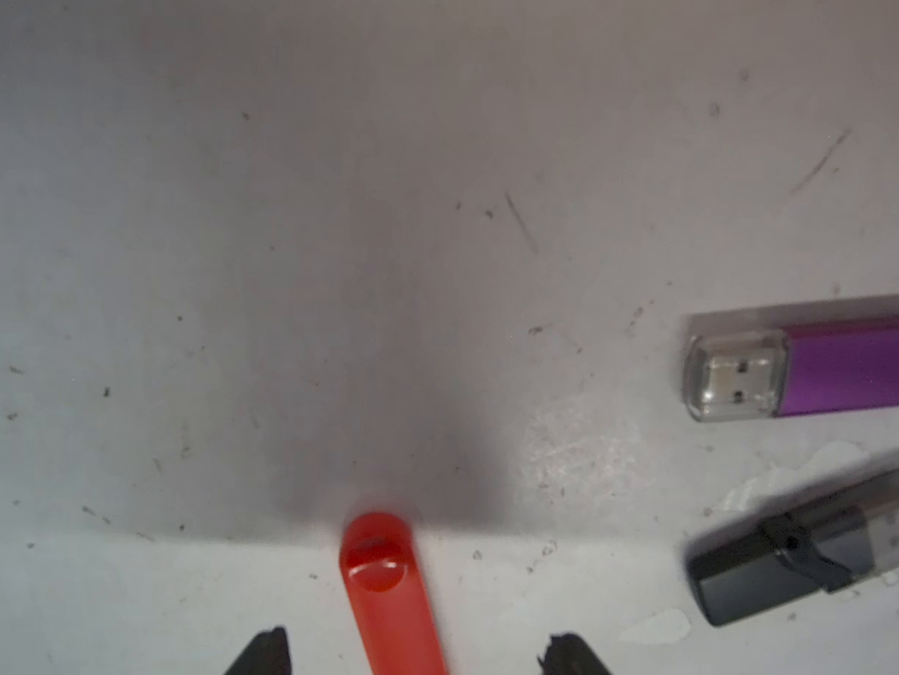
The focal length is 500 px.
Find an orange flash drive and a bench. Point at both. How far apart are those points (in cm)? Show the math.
Orange flash drive: at (393, 627), depth ≈ 11.5 cm
Bench: at (34, 329), depth ≈ 9.7 cm
Difference in the image plane ≈ 9.3 cm
Depth difference = 11.5 - 9.7 = 1.8 cm
Total distance = √(difference in the image plane² + depth difference²) = √(9.3² + 1.8²) = 9.5 cm
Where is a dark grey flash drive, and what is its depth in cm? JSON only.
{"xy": [814, 550], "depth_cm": 10.8}
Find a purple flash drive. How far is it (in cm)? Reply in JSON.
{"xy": [836, 366], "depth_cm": 9.6}
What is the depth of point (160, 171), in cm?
8.8
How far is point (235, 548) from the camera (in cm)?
11.5
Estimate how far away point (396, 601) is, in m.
0.112
